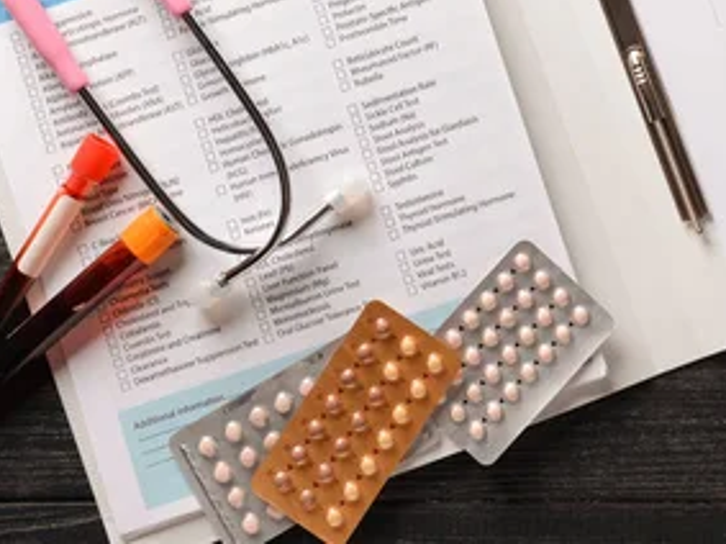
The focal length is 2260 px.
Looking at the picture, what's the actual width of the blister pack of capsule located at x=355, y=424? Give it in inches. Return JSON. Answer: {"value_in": 1.8}
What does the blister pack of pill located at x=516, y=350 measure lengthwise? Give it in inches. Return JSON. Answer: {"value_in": 3.3}
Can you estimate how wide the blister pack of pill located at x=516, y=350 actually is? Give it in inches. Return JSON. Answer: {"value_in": 2.2}
